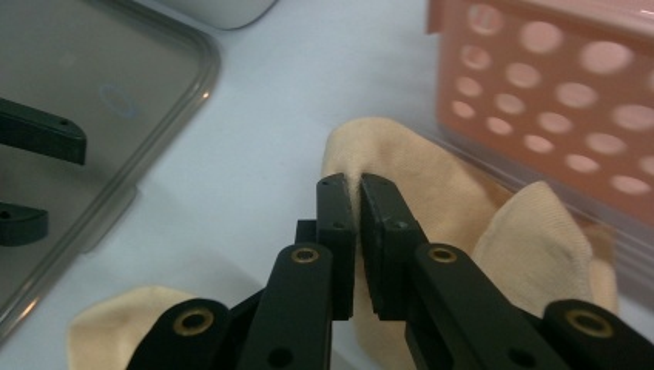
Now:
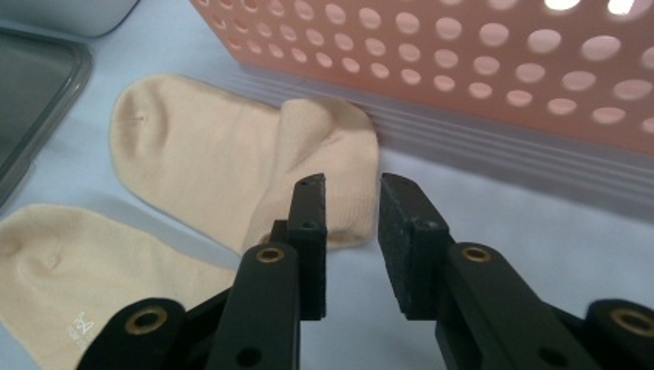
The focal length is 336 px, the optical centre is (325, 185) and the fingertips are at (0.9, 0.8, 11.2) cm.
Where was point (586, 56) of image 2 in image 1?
out of view
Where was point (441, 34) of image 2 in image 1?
out of view
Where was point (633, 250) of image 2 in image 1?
out of view
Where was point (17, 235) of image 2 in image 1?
[128, 311]
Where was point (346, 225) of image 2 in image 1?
out of view
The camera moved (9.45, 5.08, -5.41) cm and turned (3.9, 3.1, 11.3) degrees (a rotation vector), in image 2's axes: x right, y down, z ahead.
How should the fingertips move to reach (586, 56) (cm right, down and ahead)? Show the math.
Same point in image 1: out of view, so can't triangulate
Depth ≈ 10.5 cm
Right of the camera ≈ 8.3 cm
Down from the camera ≈ -4.1 cm
Offset = (right, down, depth) − fingertips = (8.3, -4.1, 10.5) − (0.9, 0.8, 11.2) = (7.4, -4.9, -0.7) cm
Would the fingertips close on that exact spot? no
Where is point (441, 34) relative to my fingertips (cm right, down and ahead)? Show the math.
Same point in image 1: out of view, so can't triangulate
Depth ≈ 12.2 cm
Right of the camera = (x − centre x) × depth ÷ focal length = (441 − 325) × 12.2 ÷ 336 = 4.2 cm
Down from the camera = (y − centre y) × depth ÷ focal length = (34 − 185) × 12.2 ÷ 336 = -5.5 cm
Offset = (right, down, depth) − fingertips = (4.2, -5.5, 12.2) − (0.9, 0.8, 11.2) = (3.3, -6.3, 1.0) cm
Would the fingertips close on that exact spot? no
